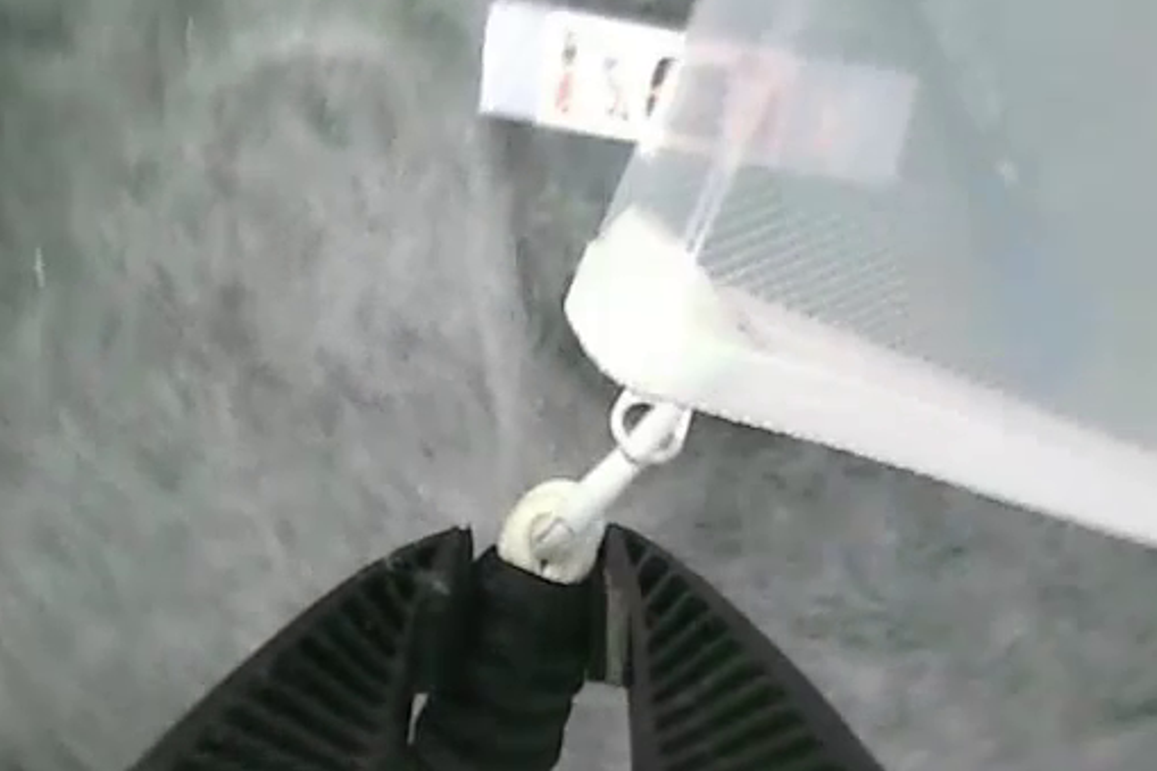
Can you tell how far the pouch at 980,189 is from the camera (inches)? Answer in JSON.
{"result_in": 6.4}
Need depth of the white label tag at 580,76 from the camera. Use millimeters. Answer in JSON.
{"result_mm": 155}
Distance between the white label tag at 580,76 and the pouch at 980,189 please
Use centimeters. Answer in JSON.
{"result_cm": 6.5}
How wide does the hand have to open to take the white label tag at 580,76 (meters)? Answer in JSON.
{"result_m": 0.017}
